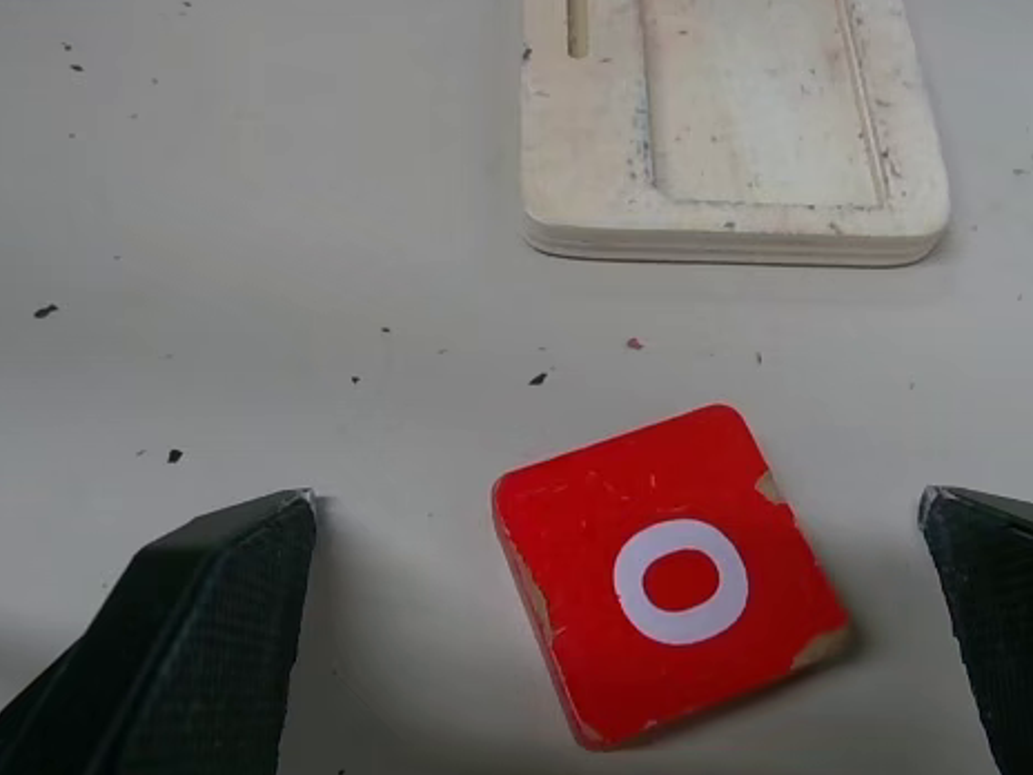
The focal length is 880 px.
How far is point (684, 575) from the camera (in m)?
0.09
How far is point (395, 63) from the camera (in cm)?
13.3
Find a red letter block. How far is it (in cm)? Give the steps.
Position in the image: (675, 593)
Edges: (616, 440), (721, 703)
Size in the image = sqrt((721 - 616)^2 + (703 - 440)^2) = 283 px
Physical size ≈ 3.0 cm
Distance from the camera = focal length * physical size / size in the image = 880 * 3.0 / 283 = 9.3 cm
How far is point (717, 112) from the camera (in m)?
0.13
